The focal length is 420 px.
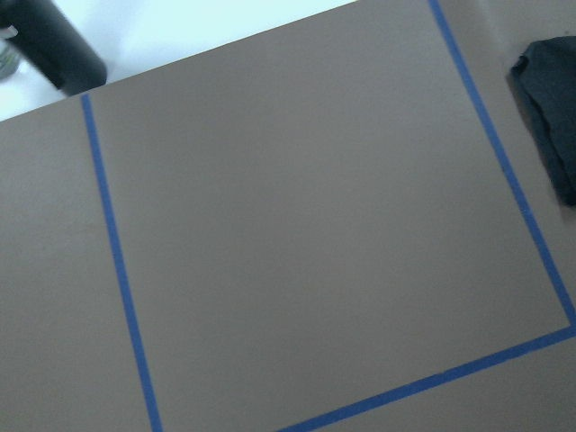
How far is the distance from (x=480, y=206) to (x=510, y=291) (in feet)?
0.281

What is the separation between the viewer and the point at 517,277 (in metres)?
0.400

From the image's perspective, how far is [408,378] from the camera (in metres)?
0.388

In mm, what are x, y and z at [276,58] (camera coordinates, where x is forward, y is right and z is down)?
(466, -13, -179)

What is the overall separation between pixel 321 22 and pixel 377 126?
13.9cm

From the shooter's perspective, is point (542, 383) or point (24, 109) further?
point (24, 109)

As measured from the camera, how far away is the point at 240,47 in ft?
1.548

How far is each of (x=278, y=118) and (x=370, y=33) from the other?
14.1 cm

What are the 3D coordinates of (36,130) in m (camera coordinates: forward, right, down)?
(0.466, -0.282, -0.098)

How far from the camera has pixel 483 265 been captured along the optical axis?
404 millimetres

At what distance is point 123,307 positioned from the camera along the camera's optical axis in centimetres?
41.9

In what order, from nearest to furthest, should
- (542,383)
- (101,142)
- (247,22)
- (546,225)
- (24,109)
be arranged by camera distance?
(542,383) → (546,225) → (101,142) → (24,109) → (247,22)

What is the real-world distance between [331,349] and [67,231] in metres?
0.297

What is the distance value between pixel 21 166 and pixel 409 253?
426mm

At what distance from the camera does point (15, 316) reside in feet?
1.393

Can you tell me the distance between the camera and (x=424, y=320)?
0.398 m

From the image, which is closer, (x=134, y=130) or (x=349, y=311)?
(x=349, y=311)

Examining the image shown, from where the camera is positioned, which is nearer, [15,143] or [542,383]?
[542,383]

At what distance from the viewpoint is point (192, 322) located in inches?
16.23

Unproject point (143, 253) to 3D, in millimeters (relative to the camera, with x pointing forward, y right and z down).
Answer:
(430, -149, 36)

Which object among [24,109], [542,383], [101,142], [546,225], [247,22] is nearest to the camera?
[542,383]

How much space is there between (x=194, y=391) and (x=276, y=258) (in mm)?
148

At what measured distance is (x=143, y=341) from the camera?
41.2cm
